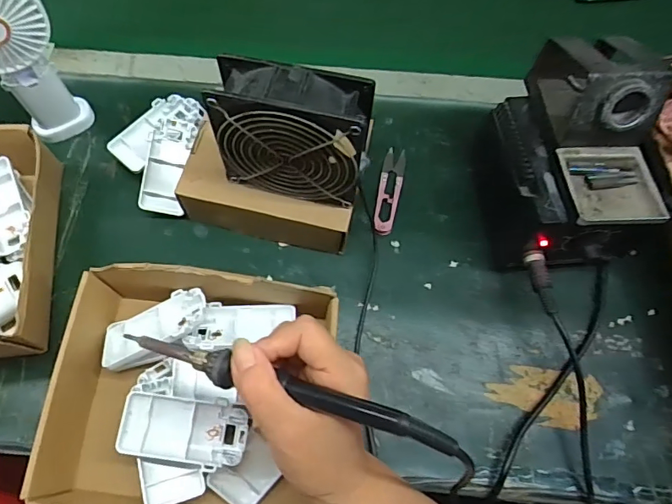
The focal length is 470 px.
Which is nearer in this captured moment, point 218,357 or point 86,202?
point 218,357

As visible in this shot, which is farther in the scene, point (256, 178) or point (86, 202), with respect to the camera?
point (86, 202)

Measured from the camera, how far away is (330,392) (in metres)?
0.27

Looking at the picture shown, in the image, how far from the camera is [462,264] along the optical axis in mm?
481

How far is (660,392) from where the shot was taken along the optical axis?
418 millimetres

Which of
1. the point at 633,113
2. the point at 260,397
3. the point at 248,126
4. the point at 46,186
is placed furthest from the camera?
the point at 46,186

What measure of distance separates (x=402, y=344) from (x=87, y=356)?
275 millimetres

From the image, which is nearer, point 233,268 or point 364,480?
point 364,480

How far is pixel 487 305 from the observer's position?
0.45m

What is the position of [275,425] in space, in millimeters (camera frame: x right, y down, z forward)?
(-33, 94, 255)

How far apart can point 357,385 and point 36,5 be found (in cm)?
39.4

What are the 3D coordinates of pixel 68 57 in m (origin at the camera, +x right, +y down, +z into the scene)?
(-0.316, -0.229, 0.534)

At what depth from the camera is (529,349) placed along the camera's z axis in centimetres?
44.7

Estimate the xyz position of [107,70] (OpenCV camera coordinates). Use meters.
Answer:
(-0.267, -0.212, 0.533)

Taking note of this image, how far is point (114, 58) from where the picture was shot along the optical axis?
539 mm

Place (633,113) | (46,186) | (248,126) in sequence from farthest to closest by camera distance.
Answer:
(46,186) > (633,113) > (248,126)

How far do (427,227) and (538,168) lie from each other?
11.5 centimetres

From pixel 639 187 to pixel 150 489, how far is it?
1.514ft

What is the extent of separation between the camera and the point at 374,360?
432 mm

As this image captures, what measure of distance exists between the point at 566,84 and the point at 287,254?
315mm

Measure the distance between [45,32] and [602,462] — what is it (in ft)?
1.96

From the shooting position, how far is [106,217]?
0.47m

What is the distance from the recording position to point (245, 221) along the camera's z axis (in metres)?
0.45
